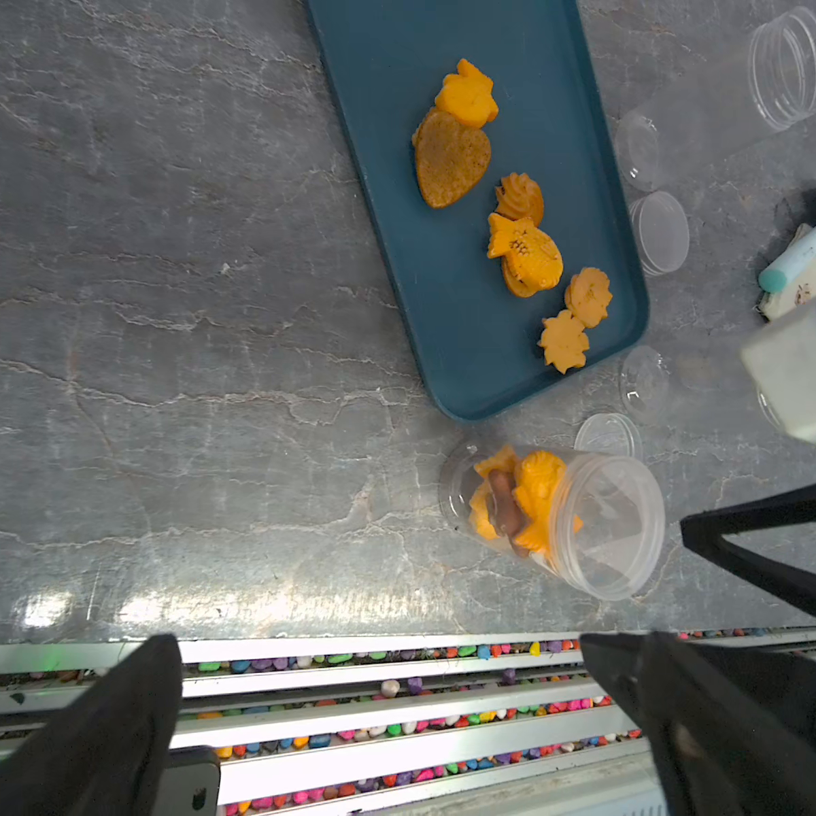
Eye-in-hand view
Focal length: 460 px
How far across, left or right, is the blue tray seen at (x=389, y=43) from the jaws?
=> 0.005 m left, roughly.
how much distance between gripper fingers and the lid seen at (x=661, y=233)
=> 0.415 m from the fingertips.
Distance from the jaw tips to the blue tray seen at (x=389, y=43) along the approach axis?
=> It's 0.295 m.
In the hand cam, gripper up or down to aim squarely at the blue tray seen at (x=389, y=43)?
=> It has to go up to point at the blue tray seen at (x=389, y=43).
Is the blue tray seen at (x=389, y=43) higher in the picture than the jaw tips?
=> Yes.
